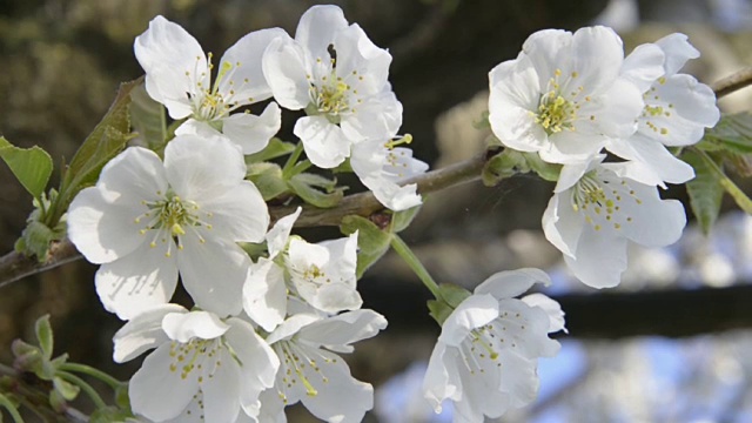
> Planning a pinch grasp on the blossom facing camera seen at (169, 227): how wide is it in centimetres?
2.9 centimetres
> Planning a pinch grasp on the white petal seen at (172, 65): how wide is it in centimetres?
1.0 centimetres
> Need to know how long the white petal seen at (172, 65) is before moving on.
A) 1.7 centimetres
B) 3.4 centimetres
A
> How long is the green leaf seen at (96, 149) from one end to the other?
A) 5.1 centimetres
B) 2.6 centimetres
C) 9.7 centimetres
B
